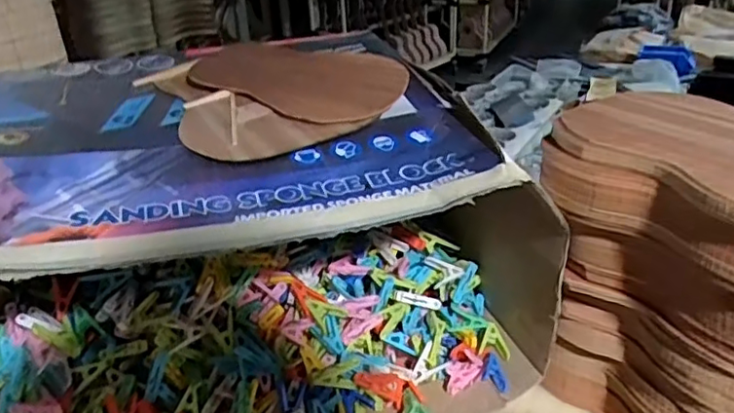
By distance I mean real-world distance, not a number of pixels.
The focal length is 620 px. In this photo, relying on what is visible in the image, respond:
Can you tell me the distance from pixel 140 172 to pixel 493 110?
3.391 ft

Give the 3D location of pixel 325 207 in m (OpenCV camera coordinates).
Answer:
(-0.036, 0.001, 0.543)

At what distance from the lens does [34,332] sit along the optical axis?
0.660 meters

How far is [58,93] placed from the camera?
0.716m

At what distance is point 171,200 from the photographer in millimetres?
541

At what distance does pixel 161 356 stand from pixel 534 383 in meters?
0.420

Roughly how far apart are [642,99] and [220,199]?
45.1 centimetres

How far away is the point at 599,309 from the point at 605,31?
2.168m

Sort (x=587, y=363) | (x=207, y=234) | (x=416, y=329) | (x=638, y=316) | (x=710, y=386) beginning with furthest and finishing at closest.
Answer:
(x=416, y=329)
(x=587, y=363)
(x=638, y=316)
(x=710, y=386)
(x=207, y=234)

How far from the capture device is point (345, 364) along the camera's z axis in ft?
2.294

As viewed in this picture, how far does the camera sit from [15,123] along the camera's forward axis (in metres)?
0.641

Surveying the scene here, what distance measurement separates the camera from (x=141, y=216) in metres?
0.522

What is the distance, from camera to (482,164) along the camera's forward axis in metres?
0.581

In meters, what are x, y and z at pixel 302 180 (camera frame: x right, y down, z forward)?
(-0.061, -0.024, 0.578)

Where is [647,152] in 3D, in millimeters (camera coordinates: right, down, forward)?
(246, -47, 540)

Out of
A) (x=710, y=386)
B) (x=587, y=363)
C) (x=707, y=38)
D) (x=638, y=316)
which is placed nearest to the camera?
(x=710, y=386)

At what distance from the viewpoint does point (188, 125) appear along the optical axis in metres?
0.650

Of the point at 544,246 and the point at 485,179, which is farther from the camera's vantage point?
the point at 544,246

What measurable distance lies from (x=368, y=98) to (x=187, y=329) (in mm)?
330

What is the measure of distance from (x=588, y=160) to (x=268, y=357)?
392 millimetres

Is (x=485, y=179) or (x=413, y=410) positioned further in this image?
(x=413, y=410)

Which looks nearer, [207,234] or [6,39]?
[207,234]

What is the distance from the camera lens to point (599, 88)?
70.07 inches
